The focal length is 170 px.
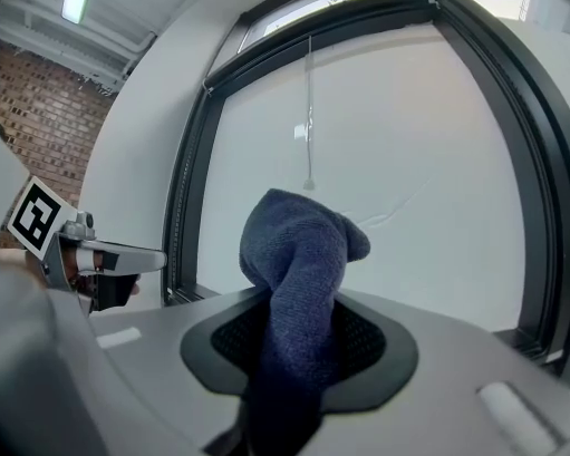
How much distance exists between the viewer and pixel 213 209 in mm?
507

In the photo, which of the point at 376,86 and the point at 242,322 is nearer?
the point at 242,322

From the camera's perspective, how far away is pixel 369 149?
268 mm

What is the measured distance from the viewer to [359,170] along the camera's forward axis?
277mm

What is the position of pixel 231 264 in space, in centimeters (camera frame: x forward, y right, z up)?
(43.6, -14.0, -9.7)

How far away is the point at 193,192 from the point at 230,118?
0.976 ft

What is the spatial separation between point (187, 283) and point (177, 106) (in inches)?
25.61

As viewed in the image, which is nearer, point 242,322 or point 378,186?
point 242,322

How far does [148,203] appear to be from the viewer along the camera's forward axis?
1.568 feet

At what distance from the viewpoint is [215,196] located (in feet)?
1.663

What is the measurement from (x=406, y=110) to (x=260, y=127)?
377mm

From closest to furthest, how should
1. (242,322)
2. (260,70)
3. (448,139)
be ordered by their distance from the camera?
(242,322) < (448,139) < (260,70)

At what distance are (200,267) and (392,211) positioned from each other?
1.800 ft

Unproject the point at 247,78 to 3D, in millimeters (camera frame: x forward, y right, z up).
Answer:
(459, -149, 522)

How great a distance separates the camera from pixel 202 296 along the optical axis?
1.436 ft

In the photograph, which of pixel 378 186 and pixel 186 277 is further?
pixel 186 277

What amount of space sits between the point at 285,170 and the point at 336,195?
14.0 cm

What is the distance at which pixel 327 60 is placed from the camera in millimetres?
329

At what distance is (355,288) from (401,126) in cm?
30.8

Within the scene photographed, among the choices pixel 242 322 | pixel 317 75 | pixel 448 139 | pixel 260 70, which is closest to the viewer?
pixel 242 322

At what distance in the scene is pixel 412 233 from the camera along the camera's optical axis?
224 millimetres

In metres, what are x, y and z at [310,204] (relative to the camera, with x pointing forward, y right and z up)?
(0.104, 0.016, 0.015)

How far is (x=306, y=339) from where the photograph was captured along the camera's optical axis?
3.06 inches
